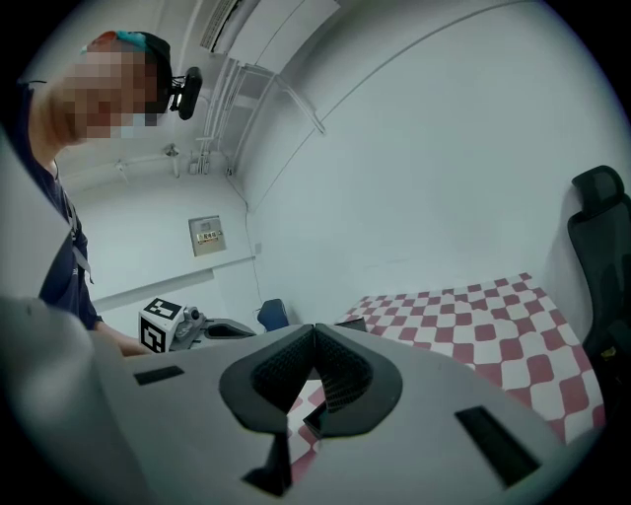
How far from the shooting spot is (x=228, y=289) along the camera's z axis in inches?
75.41

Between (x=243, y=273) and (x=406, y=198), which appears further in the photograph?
(x=243, y=273)

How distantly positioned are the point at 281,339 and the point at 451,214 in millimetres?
875

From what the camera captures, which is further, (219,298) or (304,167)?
(219,298)

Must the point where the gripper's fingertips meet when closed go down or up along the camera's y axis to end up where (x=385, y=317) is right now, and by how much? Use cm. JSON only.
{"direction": "down", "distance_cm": 28.1}

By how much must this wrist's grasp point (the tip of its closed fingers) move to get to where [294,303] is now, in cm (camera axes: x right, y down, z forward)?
(-26.5, 61.0, 171.3)

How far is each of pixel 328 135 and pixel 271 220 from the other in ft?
3.825

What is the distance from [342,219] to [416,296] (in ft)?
2.276

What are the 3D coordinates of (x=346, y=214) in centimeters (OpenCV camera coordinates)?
(21.7, -25.8, 102.3)

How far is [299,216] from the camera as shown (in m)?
1.395

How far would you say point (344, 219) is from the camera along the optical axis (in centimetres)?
104.2

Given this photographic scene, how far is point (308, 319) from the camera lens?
1670 millimetres

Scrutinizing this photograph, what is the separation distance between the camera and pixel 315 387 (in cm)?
39.4

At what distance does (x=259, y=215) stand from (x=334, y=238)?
4.390 ft

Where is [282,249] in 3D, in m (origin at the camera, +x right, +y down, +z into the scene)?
(-0.394, -0.024, 1.736)

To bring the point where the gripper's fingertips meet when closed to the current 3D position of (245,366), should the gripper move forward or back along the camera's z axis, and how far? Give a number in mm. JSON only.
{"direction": "back", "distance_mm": 51}

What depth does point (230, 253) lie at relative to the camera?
2044 mm

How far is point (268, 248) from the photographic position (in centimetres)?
200.1

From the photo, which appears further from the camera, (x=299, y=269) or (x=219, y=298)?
(x=219, y=298)

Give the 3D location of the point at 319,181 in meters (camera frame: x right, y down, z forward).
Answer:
(0.033, -0.553, 1.127)

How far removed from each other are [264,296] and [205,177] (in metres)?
2.201

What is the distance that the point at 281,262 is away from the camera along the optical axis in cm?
182.5

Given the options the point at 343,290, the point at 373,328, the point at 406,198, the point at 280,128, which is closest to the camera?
the point at 373,328

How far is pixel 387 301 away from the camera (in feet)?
2.734

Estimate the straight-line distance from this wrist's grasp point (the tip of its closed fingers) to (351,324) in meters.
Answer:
0.604

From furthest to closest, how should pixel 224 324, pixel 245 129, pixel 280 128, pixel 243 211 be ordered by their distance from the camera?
pixel 243 211
pixel 245 129
pixel 280 128
pixel 224 324

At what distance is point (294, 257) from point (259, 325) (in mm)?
1281
